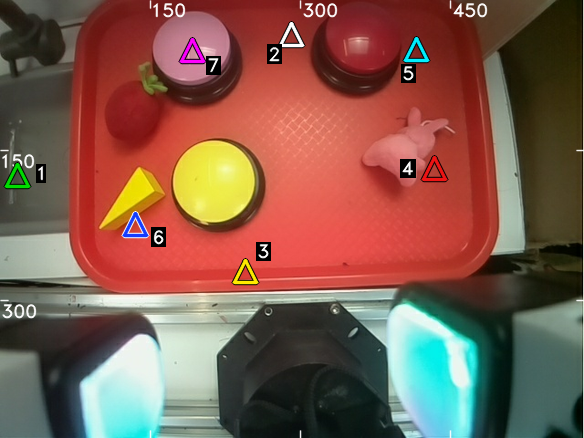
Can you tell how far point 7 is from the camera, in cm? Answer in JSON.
{"answer_cm": 26.4}
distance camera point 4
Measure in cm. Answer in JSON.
{"answer_cm": 29.5}
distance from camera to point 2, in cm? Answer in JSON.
{"answer_cm": 29.7}
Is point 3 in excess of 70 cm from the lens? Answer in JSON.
{"answer": false}
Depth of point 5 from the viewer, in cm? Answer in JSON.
{"answer_cm": 29.9}
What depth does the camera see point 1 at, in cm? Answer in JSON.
{"answer_cm": 29.1}
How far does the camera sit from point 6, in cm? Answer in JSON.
{"answer_cm": 28.7}
